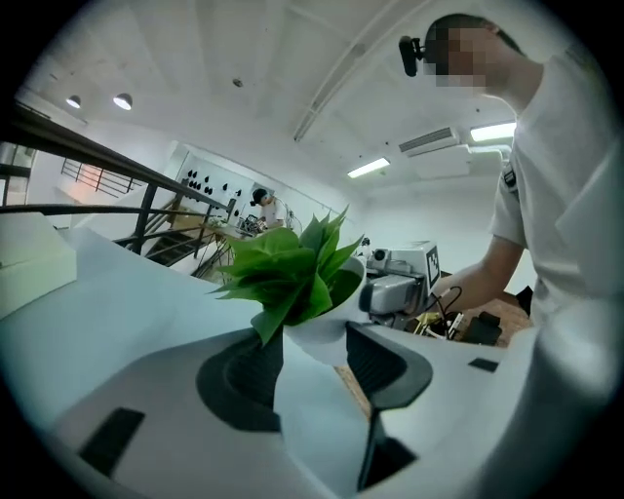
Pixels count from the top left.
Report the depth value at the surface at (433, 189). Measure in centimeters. About 249.1 cm
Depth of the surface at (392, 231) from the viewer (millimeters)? About 3328 mm
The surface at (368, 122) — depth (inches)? About 81.8 in
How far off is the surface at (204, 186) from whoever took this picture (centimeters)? About 413.2 cm
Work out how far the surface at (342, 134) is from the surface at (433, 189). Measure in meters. About 2.283 m
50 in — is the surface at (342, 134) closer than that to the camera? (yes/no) No
